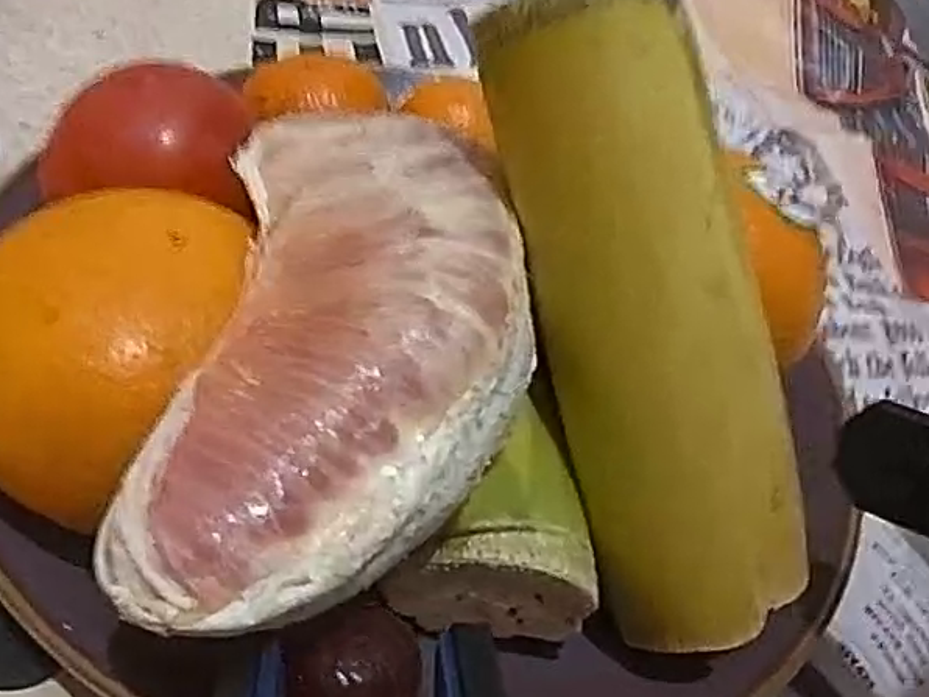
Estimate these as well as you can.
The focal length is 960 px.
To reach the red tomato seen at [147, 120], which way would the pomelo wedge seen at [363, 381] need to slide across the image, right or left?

Left

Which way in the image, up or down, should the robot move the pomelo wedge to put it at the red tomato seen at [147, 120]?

Up

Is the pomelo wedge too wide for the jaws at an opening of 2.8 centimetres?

Yes

